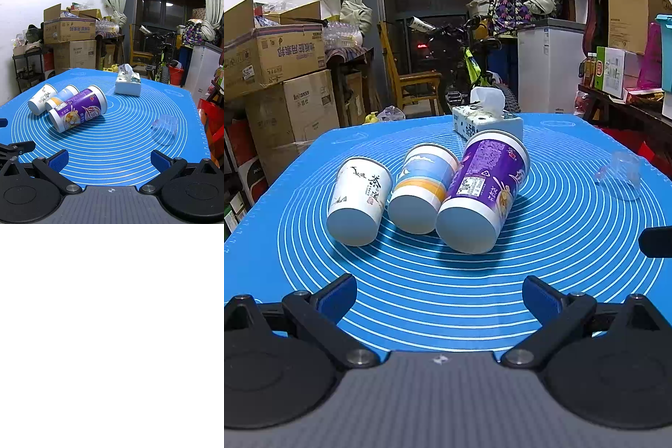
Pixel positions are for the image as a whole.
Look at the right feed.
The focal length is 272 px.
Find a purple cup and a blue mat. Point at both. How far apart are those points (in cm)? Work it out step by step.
Purple cup: at (482, 193), depth ≈ 21.7 cm
Blue mat: at (567, 266), depth ≈ 21.3 cm
Difference in the image plane ≈ 9.7 cm
Depth difference = 21.7 − 21.3 = 0.4 cm
Straight-line distance = √(difference in the image plane² + depth difference²) = √(9.7² + 0.4²) = 9.7 cm
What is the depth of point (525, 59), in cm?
158.2
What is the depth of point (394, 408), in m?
0.042
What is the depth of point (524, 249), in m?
0.237
